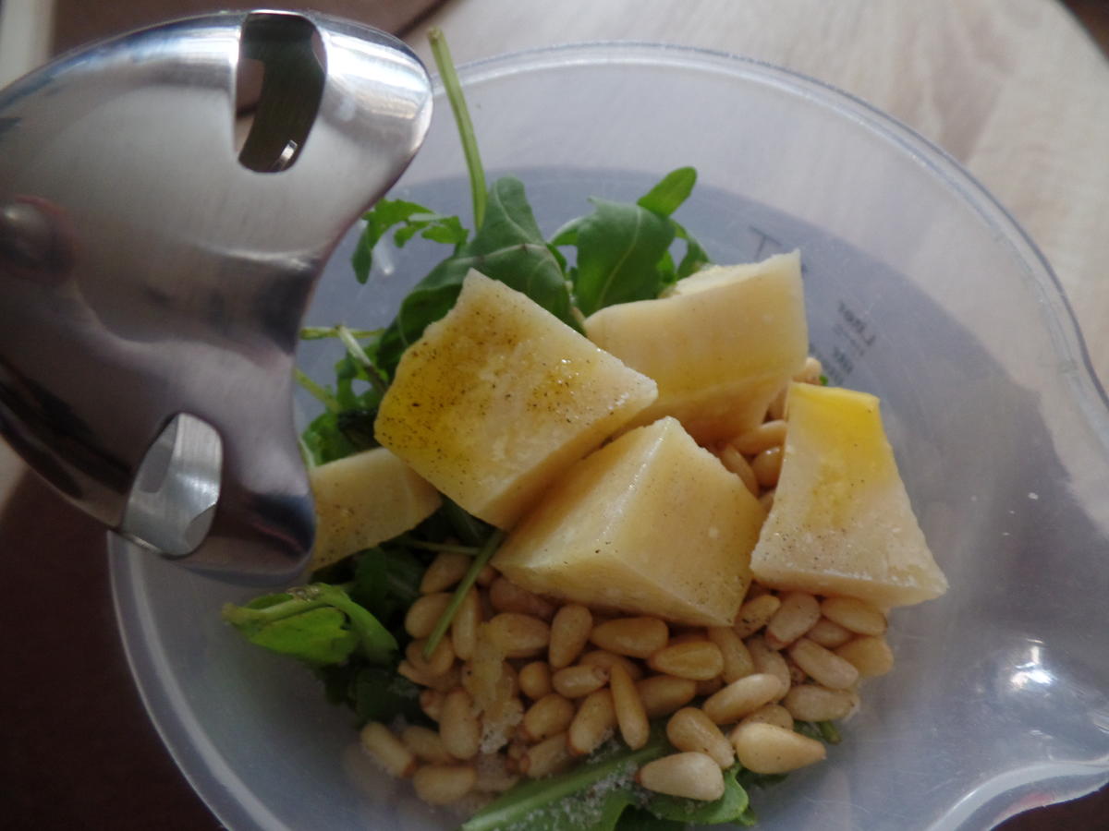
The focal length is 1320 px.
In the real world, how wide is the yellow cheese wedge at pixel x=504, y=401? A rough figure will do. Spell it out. Three centimetres
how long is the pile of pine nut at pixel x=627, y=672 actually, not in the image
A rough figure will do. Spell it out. Eight centimetres
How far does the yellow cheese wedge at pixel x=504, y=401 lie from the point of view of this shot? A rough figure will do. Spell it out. Nineteen centimetres
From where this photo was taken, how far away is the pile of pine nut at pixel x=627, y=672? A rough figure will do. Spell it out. Nineteen centimetres
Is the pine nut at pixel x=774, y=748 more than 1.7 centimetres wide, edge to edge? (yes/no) No
